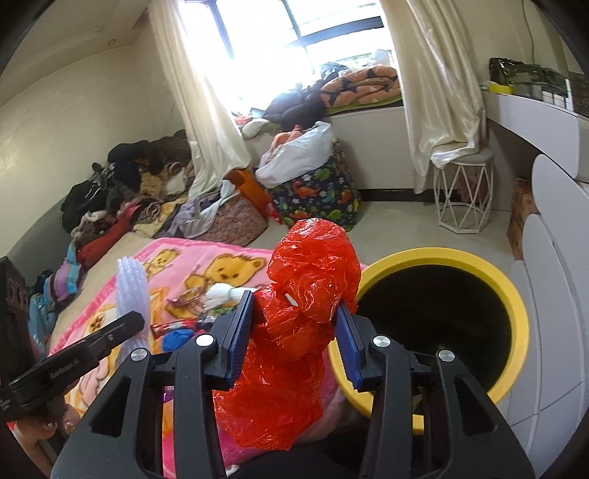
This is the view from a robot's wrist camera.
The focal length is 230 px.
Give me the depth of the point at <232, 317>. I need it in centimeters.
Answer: 9.5cm.
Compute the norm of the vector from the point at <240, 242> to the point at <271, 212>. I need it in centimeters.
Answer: 40.3cm.
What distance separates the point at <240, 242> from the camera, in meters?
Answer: 1.563m.
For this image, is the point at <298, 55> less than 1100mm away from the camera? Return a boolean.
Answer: False
